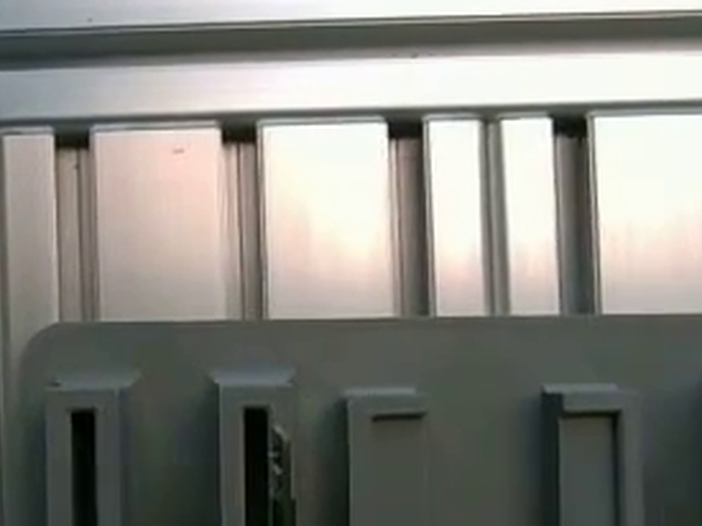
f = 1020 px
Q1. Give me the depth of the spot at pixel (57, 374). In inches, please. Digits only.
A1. 8.8

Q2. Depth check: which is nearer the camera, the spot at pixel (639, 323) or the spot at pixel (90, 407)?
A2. spot at pixel (90, 407)

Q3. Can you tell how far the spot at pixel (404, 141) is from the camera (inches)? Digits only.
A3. 9.8

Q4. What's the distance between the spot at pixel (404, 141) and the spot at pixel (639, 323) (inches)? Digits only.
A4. 2.7

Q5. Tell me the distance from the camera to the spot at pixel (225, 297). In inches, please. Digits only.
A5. 9.3

